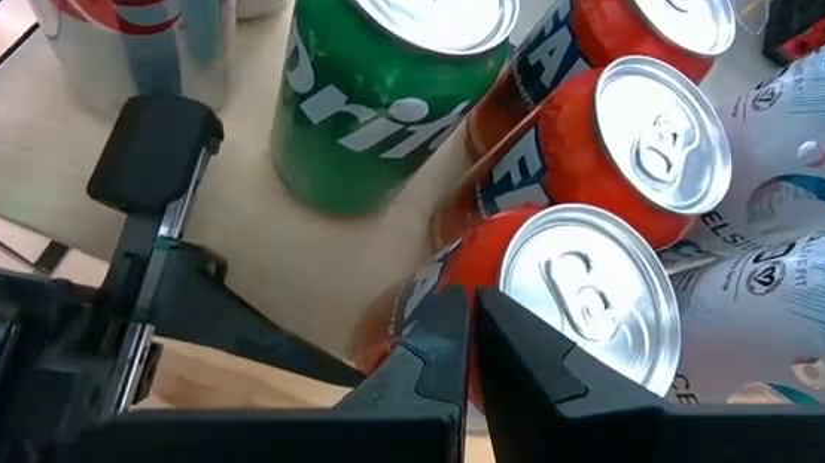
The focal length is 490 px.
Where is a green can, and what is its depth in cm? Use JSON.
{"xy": [402, 24], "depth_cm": 12.2}
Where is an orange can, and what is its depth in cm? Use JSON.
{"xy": [638, 8], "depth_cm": 16.5}
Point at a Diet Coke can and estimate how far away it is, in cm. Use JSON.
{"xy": [134, 17], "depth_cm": 14.1}
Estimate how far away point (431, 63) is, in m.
0.128
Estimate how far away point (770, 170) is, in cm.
15.1
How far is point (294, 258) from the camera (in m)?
0.214
